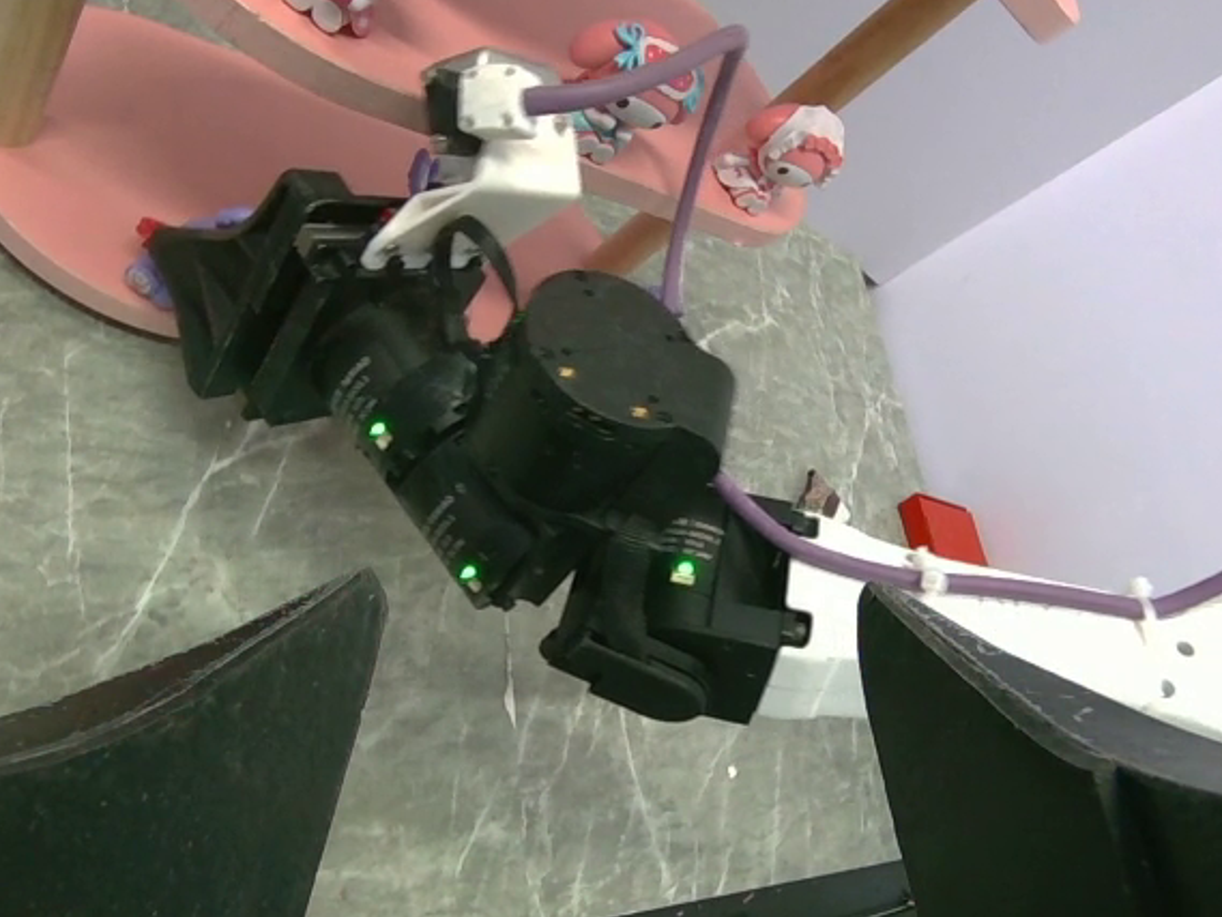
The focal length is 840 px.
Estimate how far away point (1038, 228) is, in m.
0.974
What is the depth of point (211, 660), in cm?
10.2
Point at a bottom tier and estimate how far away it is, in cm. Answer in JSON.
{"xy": [168, 127], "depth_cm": 40.9}
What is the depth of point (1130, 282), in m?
0.890
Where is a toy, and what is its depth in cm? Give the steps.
Pixel: (793, 138)
Endpoints: (720, 180), (842, 125)
Apparent size = √((842 − 720)² + (180 − 125)²) = 134 px
True size ≈ 6.5 cm
Distance from the camera = focal length × true size / apparent size = 840 × 6.5 / 134 = 40.7 cm
